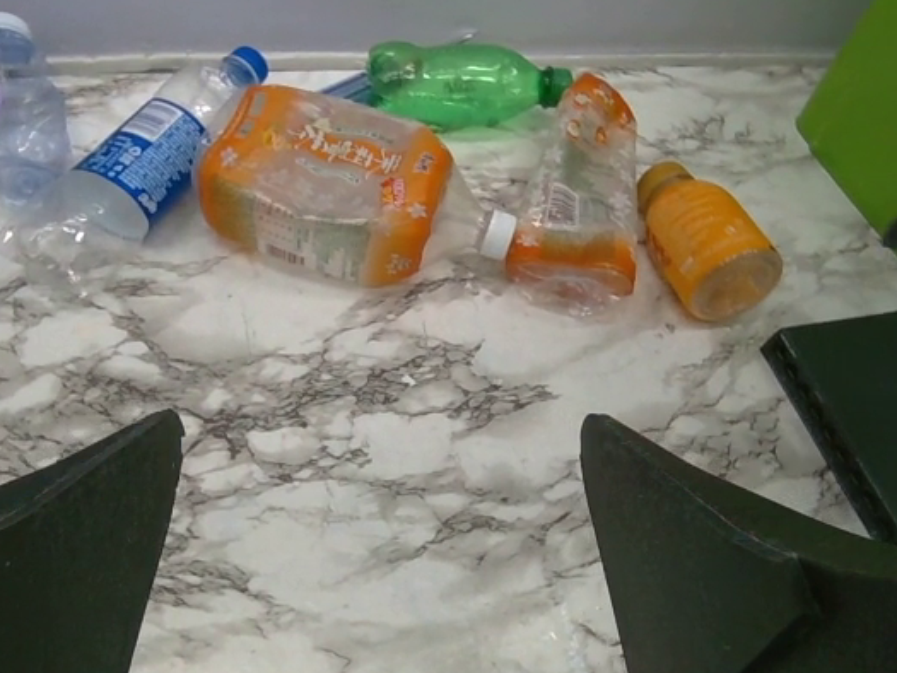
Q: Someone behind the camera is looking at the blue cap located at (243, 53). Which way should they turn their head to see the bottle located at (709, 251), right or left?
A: Right.
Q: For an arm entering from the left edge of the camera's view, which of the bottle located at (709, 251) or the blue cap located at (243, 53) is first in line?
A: The blue cap.
